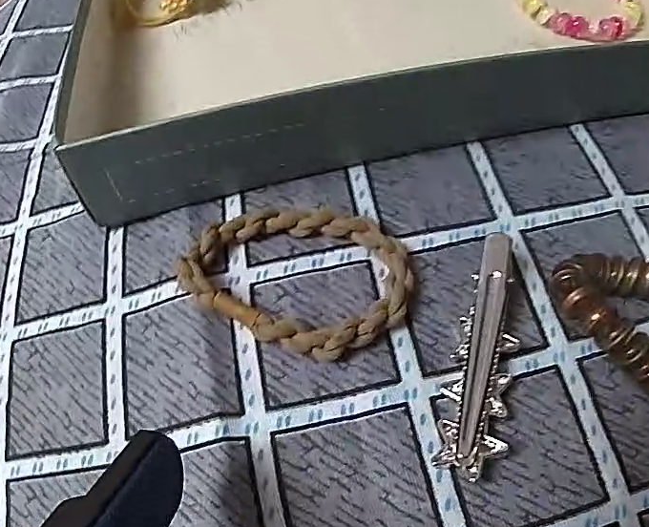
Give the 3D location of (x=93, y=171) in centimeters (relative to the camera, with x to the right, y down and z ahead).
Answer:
(-6.6, -2.6, 15.7)

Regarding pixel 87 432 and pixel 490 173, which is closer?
pixel 87 432

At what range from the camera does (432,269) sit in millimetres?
159

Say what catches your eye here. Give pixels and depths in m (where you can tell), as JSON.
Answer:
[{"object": "tan braided hair tie", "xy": [299, 295]}, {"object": "shallow grey tray", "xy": [418, 120], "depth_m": 0.171}, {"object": "silver star hair clip", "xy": [480, 359], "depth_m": 0.137}]

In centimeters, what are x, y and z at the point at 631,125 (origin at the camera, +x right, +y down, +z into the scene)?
(10.8, -5.0, 18.6)

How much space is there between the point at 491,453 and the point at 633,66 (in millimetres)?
133

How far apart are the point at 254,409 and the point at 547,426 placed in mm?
71

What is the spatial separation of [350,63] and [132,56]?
0.092 m

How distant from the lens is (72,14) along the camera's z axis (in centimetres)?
26.7

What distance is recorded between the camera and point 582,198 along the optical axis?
16.9cm

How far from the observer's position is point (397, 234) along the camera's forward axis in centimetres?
16.7

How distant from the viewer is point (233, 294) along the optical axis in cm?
16.0

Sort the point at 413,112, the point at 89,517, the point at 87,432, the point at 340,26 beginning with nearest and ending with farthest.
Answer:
the point at 89,517
the point at 87,432
the point at 413,112
the point at 340,26

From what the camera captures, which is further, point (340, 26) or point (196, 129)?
point (340, 26)

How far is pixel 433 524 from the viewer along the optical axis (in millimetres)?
120

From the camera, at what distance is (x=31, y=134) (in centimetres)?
21.3

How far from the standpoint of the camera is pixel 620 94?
0.178 m

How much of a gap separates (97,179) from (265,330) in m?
0.067
